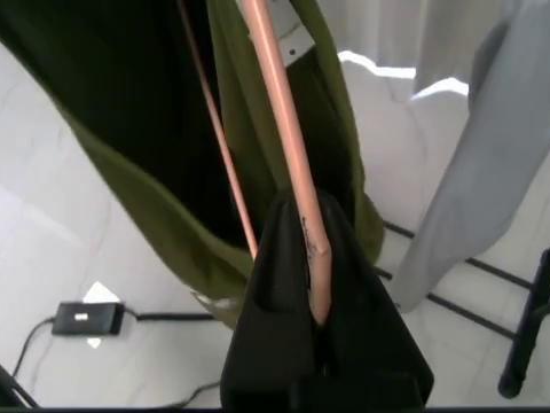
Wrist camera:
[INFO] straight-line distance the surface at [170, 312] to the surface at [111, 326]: 17.1 centimetres
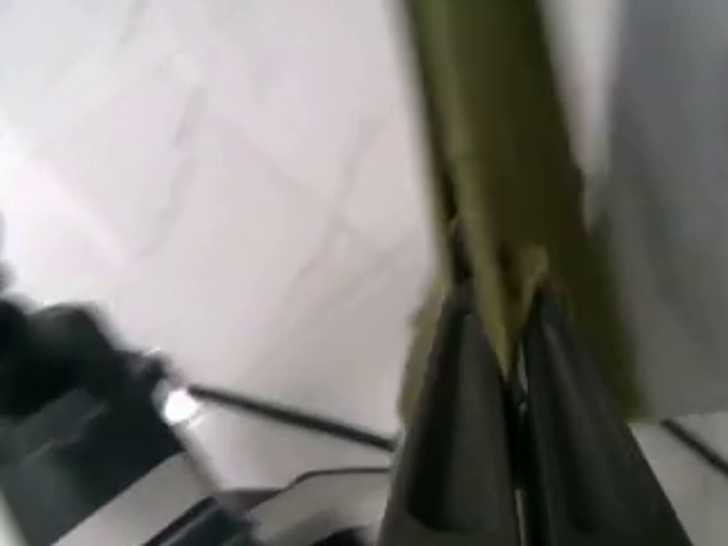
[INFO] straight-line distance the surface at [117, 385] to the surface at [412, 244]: 71.0 centimetres
